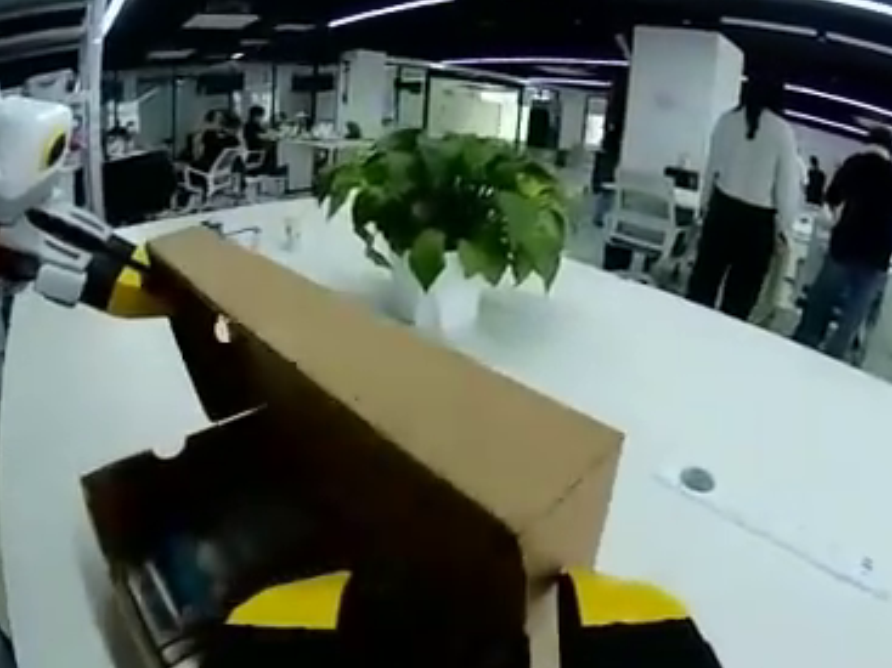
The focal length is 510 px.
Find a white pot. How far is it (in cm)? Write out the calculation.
Position in the image: (443, 312)
Edge pixels: (392, 295), (480, 295)
Size in the image = 480 - 392 = 88 px
Real size: about 13.5 cm
Depth = focal length * real size / size in the image = 510 * 13.5 / 88 = 78.2 cm
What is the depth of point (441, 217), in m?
0.651
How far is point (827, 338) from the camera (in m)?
2.253
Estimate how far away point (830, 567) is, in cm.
35.2
